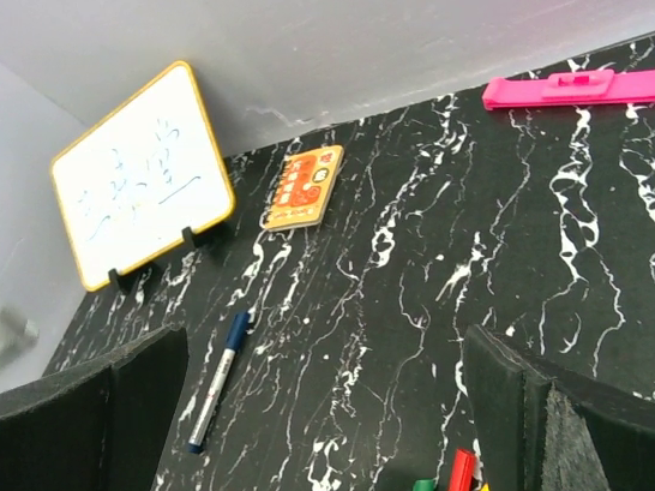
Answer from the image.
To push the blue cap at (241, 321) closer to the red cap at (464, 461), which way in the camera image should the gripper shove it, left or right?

right

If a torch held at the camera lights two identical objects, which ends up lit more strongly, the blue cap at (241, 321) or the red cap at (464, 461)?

the red cap

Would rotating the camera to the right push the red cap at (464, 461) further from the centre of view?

no

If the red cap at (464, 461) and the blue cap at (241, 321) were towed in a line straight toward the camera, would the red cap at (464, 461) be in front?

yes

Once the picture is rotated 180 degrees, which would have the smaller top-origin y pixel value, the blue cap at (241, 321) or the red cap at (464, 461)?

the red cap

